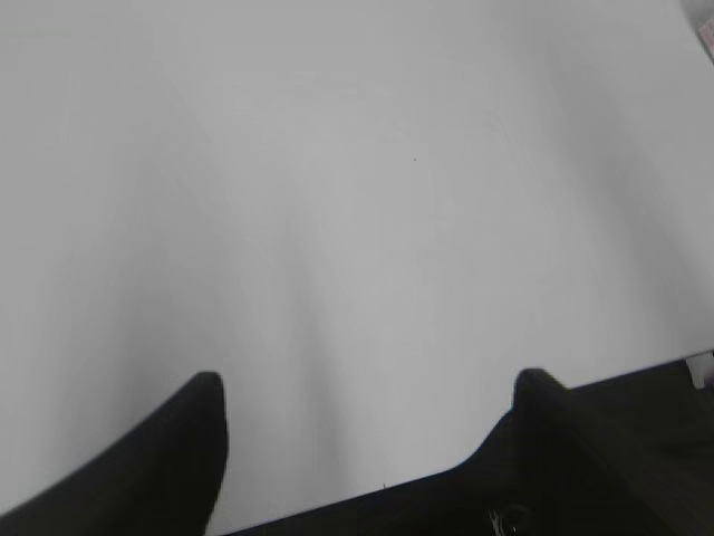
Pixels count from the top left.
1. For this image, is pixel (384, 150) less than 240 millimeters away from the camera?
No.
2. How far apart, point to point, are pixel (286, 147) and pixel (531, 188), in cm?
I get 17.7 centimeters.
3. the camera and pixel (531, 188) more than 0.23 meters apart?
Yes.
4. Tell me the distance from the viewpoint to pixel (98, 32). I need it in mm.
About 432 millimeters from the camera.
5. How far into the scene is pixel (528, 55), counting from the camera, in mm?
Close to 424 millimeters.
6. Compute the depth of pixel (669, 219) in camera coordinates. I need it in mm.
I'd estimate 373 millimeters.
